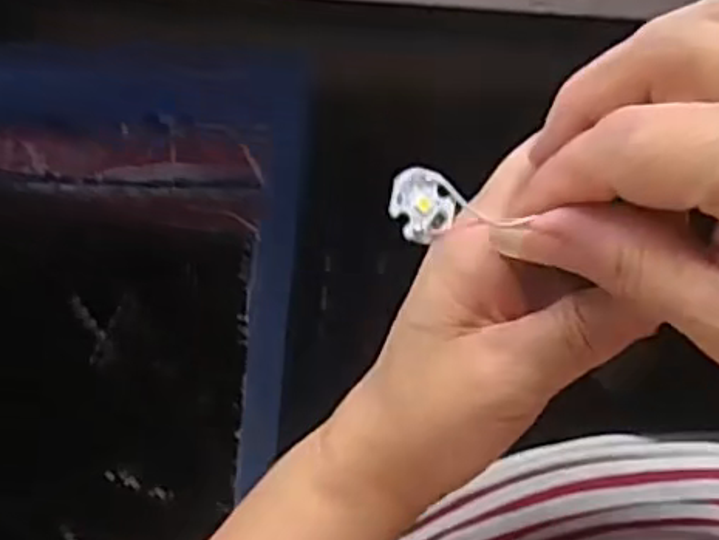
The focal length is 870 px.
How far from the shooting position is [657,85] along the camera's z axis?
194 millimetres

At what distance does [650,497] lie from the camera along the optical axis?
32.3cm

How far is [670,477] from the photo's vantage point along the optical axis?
32.7cm

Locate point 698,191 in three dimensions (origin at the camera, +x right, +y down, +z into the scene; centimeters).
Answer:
(7.0, -1.6, 17.6)

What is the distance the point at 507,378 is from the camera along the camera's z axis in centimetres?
22.3

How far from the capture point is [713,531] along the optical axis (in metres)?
0.298

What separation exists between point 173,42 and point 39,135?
5.76 inches

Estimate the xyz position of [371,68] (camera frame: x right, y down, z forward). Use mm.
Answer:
(10, -105, 487)

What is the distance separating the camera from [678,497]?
319mm

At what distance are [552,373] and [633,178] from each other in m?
0.062

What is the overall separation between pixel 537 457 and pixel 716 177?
0.669 ft

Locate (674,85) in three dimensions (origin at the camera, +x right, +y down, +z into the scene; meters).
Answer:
(0.070, -0.040, 0.192)

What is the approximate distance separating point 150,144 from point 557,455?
381 millimetres

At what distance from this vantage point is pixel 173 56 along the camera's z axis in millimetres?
586

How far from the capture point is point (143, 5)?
581mm

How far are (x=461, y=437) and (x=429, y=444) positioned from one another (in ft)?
0.033

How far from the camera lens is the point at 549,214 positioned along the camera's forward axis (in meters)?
0.203
